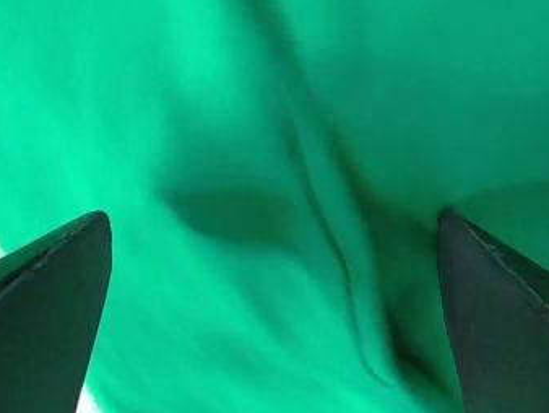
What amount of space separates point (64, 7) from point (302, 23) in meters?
0.064

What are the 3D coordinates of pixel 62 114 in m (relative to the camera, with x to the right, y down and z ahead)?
(-0.059, -0.026, 0.178)

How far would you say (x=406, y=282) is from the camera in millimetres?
162

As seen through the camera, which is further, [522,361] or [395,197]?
[395,197]

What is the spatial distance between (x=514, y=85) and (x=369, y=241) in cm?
5.3

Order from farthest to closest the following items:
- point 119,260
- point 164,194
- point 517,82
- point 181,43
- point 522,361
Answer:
point 119,260
point 164,194
point 181,43
point 517,82
point 522,361

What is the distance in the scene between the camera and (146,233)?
188mm

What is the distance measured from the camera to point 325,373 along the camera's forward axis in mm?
190

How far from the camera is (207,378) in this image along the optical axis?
217 millimetres

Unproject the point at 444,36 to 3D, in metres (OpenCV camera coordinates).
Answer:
(0.035, -0.035, 0.126)

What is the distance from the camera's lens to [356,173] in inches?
5.92

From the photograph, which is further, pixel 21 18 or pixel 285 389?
pixel 285 389

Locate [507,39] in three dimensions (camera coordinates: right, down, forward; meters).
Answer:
(0.046, -0.033, 0.122)

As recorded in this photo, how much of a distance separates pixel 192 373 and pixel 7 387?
12.2 centimetres

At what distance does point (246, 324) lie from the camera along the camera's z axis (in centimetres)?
19.2

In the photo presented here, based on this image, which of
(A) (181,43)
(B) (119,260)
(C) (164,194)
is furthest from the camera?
(B) (119,260)

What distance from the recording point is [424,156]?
0.142m

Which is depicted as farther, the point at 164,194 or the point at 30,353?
the point at 164,194

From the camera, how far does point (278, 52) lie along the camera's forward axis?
0.141m

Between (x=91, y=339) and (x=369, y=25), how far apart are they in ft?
0.290

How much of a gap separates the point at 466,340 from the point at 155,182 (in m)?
0.093

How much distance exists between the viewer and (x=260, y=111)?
150mm

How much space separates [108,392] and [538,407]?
0.189m
